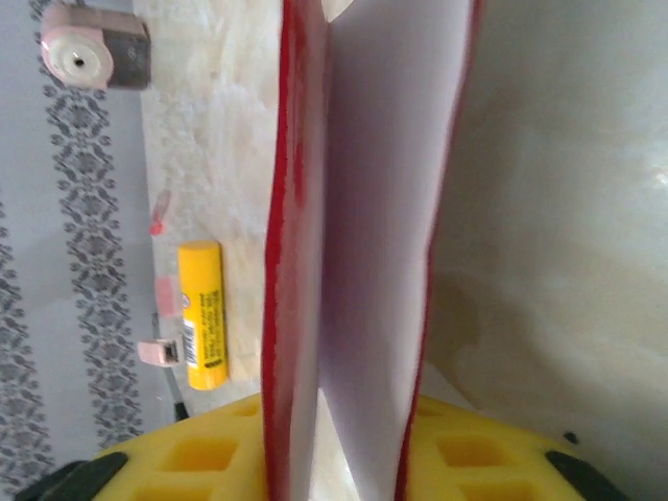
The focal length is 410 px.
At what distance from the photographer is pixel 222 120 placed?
22.5 centimetres

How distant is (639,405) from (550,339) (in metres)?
0.02

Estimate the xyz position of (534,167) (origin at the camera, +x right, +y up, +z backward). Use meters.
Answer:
(0.036, 0.016, -0.073)

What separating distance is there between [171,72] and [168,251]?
188mm

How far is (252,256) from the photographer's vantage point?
210 mm

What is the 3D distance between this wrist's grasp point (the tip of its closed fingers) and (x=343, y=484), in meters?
0.07

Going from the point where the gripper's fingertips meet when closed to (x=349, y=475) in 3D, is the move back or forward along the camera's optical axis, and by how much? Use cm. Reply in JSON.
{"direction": "forward", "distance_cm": 5.3}

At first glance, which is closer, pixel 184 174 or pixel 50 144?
pixel 184 174

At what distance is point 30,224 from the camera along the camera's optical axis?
0.55m

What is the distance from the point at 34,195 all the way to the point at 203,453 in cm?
61.1

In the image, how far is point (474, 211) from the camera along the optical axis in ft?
0.28

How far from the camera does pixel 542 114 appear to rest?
70 mm

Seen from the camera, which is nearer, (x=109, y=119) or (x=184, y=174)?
(x=184, y=174)

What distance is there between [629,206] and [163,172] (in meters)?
0.42

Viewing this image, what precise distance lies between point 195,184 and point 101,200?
0.36 meters

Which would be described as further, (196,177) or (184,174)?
(184,174)

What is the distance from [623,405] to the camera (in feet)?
0.21

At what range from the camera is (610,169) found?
2.44 inches

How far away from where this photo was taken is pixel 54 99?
1.708 ft

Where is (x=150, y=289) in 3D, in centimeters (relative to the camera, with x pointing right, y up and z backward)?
(-29.3, -5.5, -65.3)

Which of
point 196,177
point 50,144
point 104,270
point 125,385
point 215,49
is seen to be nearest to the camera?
point 215,49

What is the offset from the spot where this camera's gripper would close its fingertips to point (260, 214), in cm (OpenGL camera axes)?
(-3.5, 5.4, -9.9)

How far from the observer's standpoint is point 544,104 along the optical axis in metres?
0.07

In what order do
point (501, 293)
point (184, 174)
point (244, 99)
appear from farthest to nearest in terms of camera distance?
point (184, 174) > point (244, 99) > point (501, 293)

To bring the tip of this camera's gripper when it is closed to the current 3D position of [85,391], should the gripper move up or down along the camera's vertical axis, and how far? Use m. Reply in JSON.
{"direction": "down", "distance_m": 0.183}

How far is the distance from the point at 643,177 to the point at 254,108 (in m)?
0.16

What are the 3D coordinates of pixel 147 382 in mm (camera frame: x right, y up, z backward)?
(-318, -218, -696)
